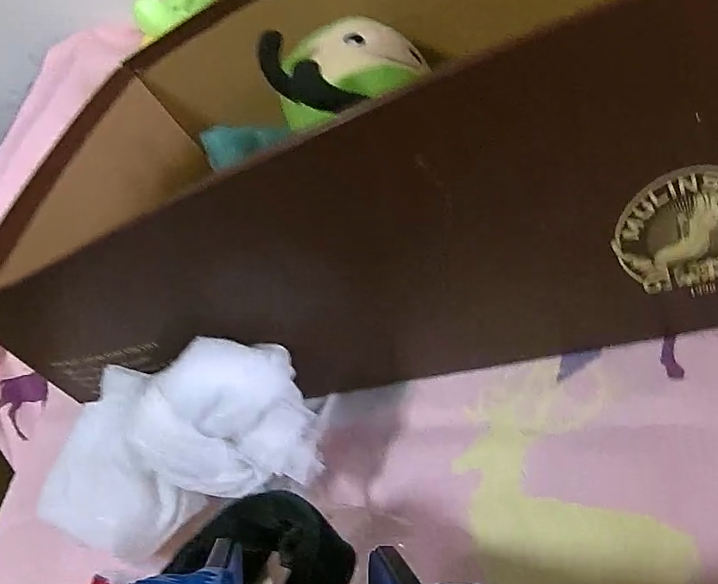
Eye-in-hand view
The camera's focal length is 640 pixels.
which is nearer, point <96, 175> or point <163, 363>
Point <163, 363>
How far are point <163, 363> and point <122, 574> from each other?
0.093 m
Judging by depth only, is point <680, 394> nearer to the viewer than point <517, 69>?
No
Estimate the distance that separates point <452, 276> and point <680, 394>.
0.077 m
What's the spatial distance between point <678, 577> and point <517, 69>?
0.126 m
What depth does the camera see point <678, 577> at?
0.137 m
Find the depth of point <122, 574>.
0.237 m
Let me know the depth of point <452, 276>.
0.177 m
